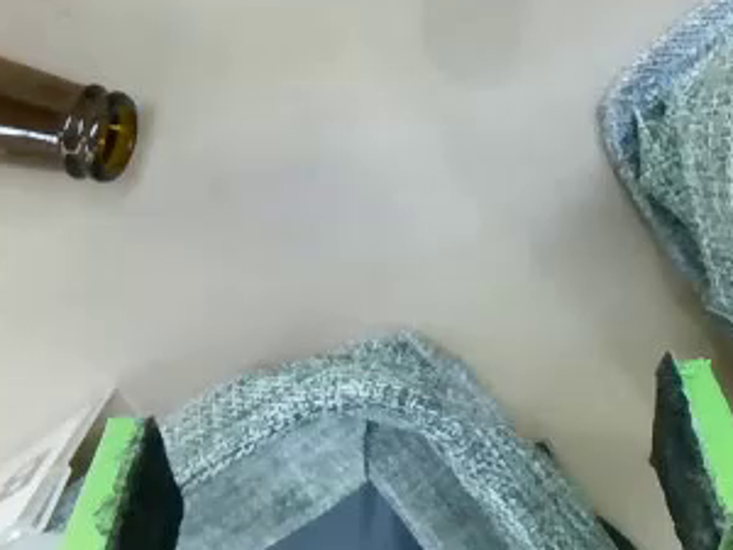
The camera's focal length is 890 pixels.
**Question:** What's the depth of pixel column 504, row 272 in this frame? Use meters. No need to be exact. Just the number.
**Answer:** 0.24

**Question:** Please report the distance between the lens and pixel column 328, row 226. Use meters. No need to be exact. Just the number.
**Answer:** 0.25

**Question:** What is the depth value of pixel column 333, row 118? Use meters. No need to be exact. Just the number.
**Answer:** 0.25

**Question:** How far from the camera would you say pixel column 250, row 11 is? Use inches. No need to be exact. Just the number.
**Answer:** 10

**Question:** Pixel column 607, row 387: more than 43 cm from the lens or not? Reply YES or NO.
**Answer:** NO

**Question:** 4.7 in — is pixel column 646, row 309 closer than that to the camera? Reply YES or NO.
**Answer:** NO

